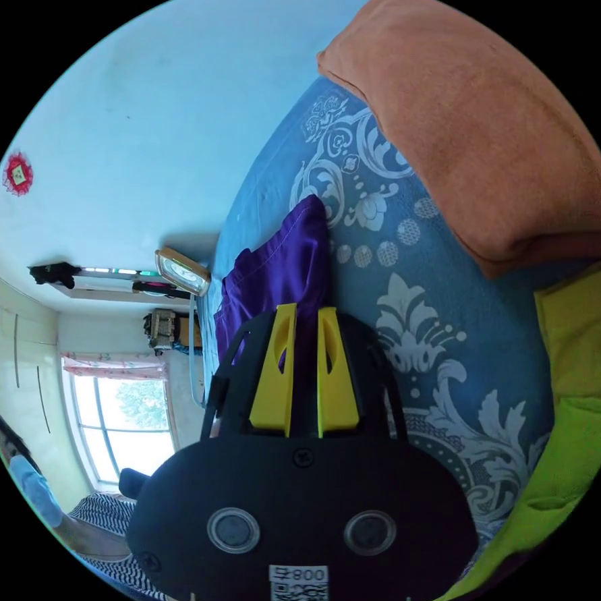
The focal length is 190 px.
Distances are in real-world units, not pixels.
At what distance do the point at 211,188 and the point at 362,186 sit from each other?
76.9cm

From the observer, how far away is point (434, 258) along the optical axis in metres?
0.12

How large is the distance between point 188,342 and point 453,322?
356.5 centimetres

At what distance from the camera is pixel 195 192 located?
700mm

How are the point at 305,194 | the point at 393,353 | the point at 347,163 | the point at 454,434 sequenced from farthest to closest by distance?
the point at 305,194 > the point at 347,163 > the point at 393,353 > the point at 454,434

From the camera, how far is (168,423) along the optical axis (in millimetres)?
3011

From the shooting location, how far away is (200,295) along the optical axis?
1503mm

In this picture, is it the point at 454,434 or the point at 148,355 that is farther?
the point at 148,355

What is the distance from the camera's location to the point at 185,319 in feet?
9.87

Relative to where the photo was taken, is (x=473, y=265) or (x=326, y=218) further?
(x=326, y=218)

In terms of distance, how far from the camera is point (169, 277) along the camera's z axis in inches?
54.61

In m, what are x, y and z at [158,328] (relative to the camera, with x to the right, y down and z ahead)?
(-2.310, 0.408, 2.555)

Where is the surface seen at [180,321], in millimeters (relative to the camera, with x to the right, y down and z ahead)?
(-2106, 336, 2932)

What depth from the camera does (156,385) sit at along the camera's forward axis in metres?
3.10

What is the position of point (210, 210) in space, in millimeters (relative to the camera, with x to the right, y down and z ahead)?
(-449, -453, 830)

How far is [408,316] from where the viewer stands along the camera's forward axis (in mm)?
140

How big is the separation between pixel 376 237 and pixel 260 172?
51.9 cm

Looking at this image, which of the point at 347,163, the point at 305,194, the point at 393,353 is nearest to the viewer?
the point at 393,353

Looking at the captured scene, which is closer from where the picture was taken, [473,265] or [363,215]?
[473,265]

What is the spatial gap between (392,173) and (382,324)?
6.09 inches

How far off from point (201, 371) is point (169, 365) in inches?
27.69

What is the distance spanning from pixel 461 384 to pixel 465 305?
0.182 feet

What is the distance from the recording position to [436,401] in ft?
0.35
